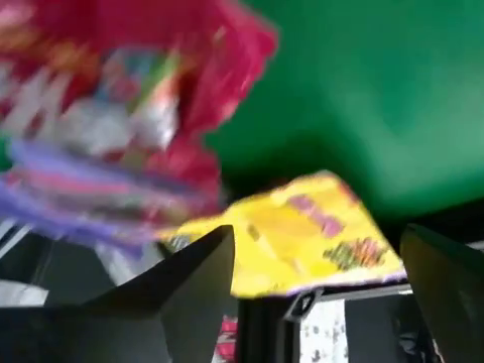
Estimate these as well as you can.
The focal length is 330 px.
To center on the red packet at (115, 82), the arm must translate left.
